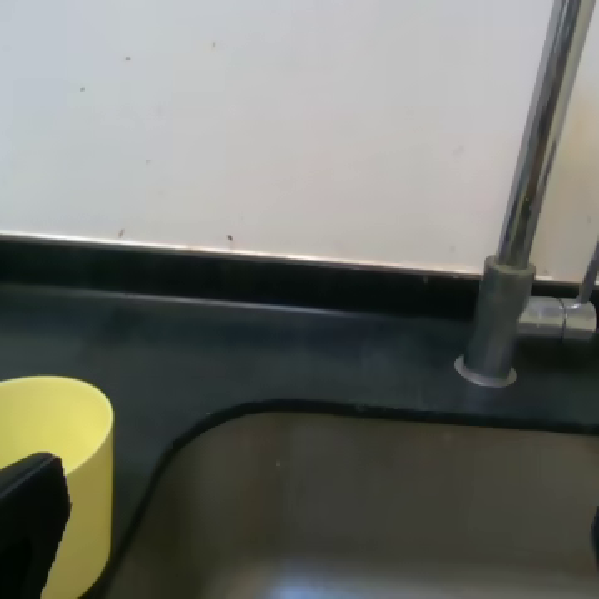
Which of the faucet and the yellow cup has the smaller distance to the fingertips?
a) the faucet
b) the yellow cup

b

